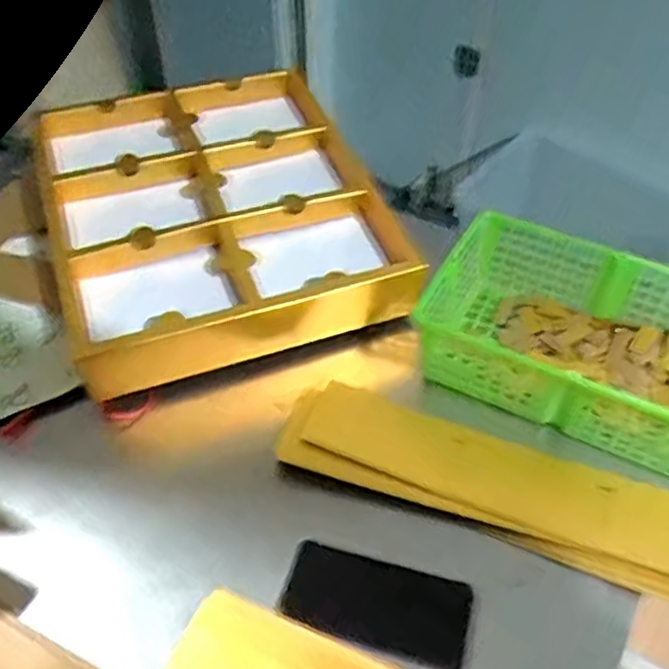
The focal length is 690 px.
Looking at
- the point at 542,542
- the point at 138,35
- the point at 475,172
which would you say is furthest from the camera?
the point at 138,35

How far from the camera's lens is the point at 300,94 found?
98.8 centimetres

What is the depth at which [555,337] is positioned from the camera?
0.79 metres

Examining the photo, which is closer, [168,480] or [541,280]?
[168,480]

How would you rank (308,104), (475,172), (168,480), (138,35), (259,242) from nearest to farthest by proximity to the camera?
(168,480)
(259,242)
(308,104)
(475,172)
(138,35)

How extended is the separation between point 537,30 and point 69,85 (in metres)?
1.69

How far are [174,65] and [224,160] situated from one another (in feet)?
4.87

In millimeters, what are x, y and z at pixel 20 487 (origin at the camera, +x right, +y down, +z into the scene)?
(-309, 151, 679)

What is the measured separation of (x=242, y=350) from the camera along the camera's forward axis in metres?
0.78

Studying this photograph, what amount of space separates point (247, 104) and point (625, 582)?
776mm

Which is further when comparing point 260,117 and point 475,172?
point 475,172

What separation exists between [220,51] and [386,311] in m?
1.54

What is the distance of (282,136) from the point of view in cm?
89.8

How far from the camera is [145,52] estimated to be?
2.20 meters

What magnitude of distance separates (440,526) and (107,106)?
710mm

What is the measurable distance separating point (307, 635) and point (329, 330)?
1.141 ft

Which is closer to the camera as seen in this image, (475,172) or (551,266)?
(551,266)

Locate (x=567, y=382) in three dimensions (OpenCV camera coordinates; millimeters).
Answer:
(222, 46, 659)

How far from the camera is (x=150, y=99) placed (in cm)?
93.9

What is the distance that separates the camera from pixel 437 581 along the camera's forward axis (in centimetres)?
60.5

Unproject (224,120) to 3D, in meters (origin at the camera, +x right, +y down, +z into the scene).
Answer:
(-0.161, -0.313, 1.011)

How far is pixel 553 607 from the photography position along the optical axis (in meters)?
0.61

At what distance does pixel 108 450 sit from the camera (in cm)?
71.4
